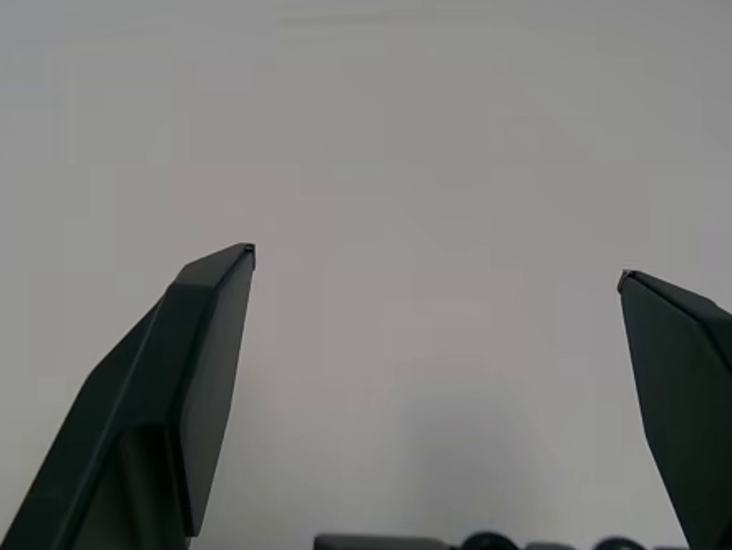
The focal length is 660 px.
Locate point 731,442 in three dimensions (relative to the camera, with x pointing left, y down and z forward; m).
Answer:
(-0.049, 0.022, 0.086)

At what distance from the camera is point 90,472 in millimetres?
71

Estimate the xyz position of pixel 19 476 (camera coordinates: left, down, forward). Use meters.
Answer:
(0.085, 0.049, 0.163)

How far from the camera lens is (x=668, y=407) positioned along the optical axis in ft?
0.34

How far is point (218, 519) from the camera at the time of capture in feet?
0.56

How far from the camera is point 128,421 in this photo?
0.08m

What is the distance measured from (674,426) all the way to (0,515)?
148 millimetres

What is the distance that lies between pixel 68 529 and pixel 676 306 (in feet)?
0.30

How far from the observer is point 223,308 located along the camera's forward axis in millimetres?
103

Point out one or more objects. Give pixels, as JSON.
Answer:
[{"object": "table", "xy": [400, 110]}]

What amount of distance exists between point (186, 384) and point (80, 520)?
2.1 centimetres

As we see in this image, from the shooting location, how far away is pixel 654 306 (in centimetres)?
11.2

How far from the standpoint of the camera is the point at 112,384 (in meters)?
0.08

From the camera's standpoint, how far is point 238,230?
228 mm
